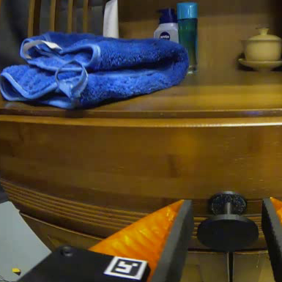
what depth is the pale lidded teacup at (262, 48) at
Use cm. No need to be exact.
about 32 cm
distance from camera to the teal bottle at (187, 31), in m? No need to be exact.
about 0.36 m
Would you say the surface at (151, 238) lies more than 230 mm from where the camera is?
no
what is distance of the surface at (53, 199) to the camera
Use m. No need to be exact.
about 0.21 m
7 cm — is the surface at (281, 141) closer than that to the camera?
no
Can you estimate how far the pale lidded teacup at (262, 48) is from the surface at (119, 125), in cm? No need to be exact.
about 30 cm
